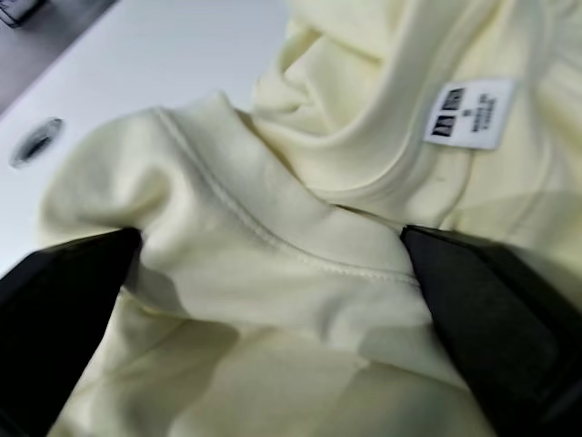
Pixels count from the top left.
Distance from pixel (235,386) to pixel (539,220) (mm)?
100mm.
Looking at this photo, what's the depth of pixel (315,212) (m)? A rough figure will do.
0.09m.
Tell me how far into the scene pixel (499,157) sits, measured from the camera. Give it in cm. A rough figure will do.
8cm.
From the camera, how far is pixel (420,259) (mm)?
79mm.
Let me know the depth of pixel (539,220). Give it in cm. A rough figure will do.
7cm.
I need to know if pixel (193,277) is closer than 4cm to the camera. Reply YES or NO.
NO.
